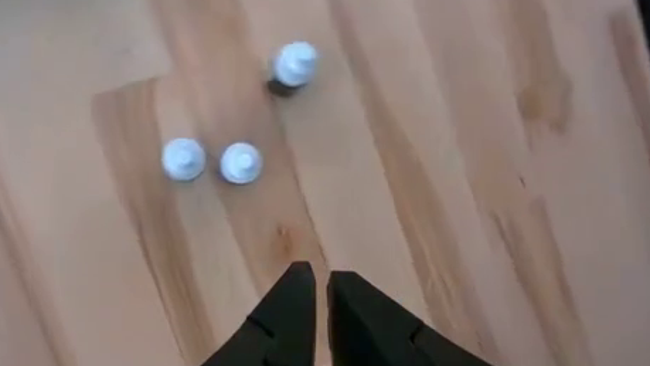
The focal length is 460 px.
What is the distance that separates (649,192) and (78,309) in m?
0.350

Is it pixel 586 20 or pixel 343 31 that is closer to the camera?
pixel 343 31

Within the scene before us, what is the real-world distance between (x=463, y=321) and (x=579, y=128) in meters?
0.141

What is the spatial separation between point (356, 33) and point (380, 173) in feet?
0.247

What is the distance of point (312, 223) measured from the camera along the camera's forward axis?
0.240m

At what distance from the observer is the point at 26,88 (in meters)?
0.201

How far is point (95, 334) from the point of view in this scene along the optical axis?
0.208 meters

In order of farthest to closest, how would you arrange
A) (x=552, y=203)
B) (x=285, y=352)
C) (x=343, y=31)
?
(x=552, y=203), (x=343, y=31), (x=285, y=352)

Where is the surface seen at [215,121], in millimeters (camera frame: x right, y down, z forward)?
(-55, -31, 226)

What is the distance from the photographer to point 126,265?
0.212 metres

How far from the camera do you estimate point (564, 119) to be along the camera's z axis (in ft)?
0.971

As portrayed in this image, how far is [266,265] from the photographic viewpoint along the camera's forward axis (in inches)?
9.15

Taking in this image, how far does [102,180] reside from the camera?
0.688 feet

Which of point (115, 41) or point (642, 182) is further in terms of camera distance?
point (642, 182)

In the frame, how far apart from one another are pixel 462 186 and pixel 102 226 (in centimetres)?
19.2

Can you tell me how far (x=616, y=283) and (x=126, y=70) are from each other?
1.053ft

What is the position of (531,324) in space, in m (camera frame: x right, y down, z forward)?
(0.123, 0.085, 0.283)

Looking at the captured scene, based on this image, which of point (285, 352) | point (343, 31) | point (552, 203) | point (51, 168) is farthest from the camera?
point (552, 203)

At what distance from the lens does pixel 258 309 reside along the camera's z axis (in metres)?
0.077

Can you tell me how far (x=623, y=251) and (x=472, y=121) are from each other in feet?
0.464

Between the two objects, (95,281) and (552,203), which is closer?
(95,281)

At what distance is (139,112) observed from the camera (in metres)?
0.215

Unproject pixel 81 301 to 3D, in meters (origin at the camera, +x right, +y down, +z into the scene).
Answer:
(-0.117, 0.056, 0.206)
